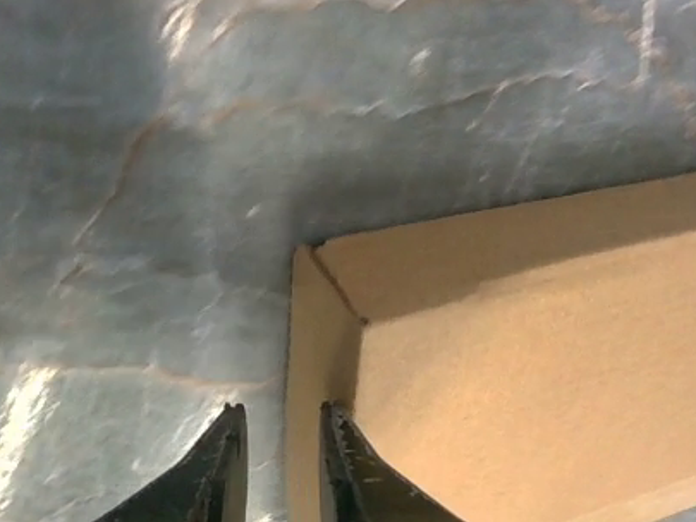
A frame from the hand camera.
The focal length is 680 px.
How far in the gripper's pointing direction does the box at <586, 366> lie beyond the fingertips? Approx. 0.8 inches.
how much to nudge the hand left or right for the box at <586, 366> Should be 3.0 inches to the right.
